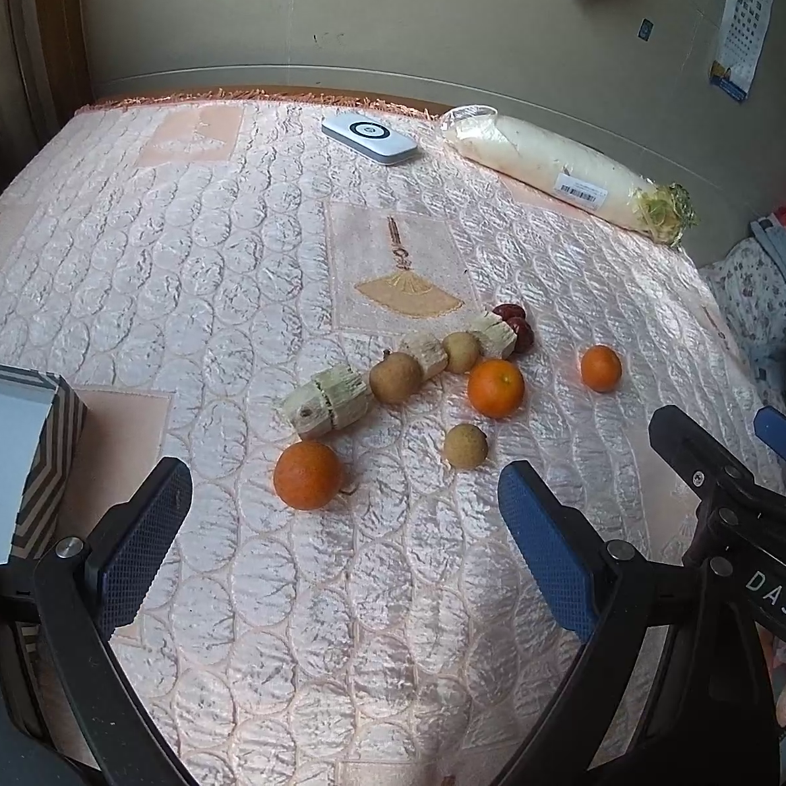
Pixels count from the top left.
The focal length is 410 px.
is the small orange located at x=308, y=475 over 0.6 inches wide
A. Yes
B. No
A.
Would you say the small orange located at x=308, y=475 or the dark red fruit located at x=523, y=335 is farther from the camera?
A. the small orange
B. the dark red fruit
B.
